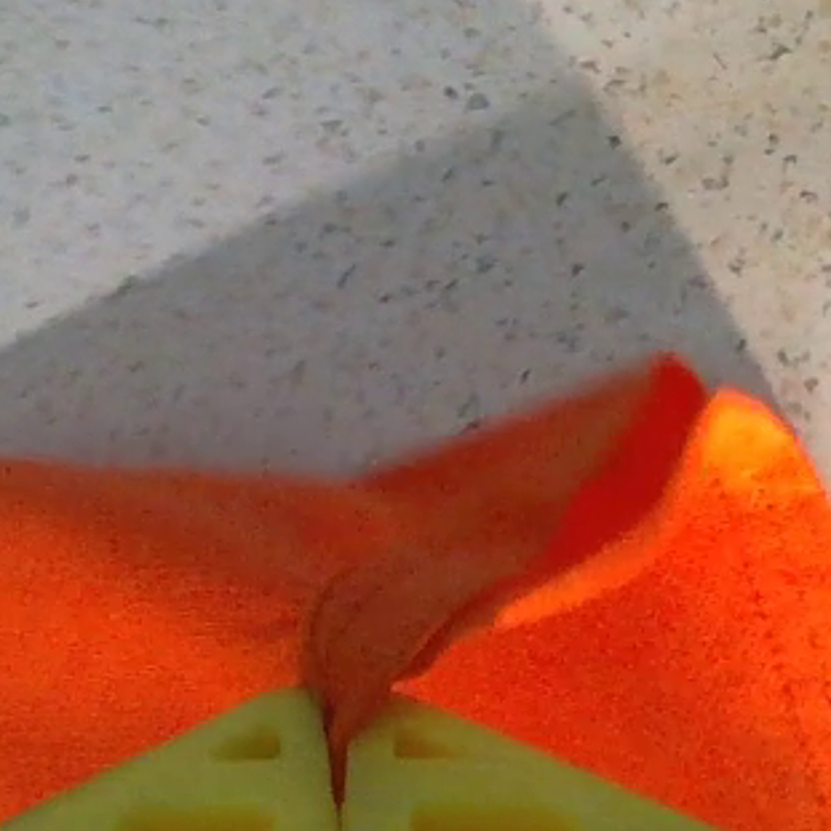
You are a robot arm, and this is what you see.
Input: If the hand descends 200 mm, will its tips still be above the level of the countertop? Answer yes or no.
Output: no
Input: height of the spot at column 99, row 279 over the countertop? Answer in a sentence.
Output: It's 0 mm up.
